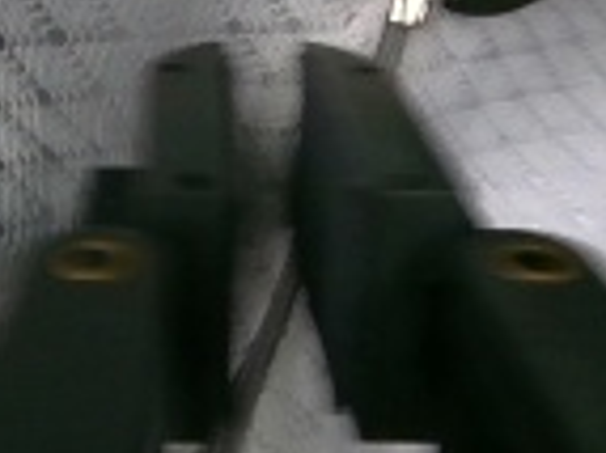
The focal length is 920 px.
Question: How far is the spot at pixel (197, 290) from me, looking through this camera, in meters? Just the number.
Answer: 0.076

Question: How far is the spot at pixel (78, 323) from me, looking through this camera, in meters? Just the number.
Answer: 0.063

Question: How far is the spot at pixel (95, 281) from me, looking through this camera, in meters? Just the number.
Answer: 0.068

Question: How far is the spot at pixel (345, 345) from me, looking through this camera, in meters? Just the number.
Answer: 0.081

Question: How far is the spot at pixel (379, 378) from me, looking through this camera, in meters? Just the number.
Answer: 0.079

